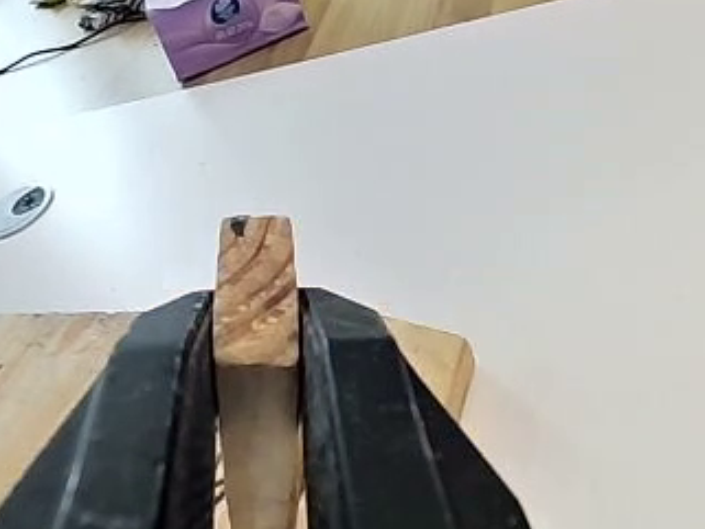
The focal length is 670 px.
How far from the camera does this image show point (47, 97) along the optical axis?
660 mm

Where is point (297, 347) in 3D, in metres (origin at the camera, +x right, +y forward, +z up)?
(-0.007, 0.090, -0.011)

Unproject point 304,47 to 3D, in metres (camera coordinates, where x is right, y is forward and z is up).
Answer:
(-0.041, 0.547, 0.176)

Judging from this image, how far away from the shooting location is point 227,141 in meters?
0.43

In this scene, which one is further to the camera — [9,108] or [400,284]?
[9,108]

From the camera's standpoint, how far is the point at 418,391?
0.241ft

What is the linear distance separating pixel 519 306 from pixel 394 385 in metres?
0.20

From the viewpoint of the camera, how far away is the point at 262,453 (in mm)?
97

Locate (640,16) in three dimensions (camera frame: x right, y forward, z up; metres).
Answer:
(0.150, 0.390, 0.132)

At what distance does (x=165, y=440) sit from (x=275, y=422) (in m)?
0.03

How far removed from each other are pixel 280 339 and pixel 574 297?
19.5cm

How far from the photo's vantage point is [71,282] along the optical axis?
1.215ft

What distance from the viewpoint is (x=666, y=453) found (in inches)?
8.30

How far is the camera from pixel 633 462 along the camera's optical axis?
212mm

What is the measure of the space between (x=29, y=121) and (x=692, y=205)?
57.6cm

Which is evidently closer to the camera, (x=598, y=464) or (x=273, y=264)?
(x=273, y=264)

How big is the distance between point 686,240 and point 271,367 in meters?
0.22

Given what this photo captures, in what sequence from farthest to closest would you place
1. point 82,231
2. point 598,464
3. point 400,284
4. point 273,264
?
point 82,231
point 400,284
point 598,464
point 273,264

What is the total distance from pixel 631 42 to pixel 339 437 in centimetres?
36.3

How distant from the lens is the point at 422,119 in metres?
0.38

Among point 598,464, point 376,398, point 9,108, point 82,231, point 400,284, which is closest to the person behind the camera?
point 376,398

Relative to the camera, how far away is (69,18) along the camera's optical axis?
2.765ft

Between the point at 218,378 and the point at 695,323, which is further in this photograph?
the point at 695,323
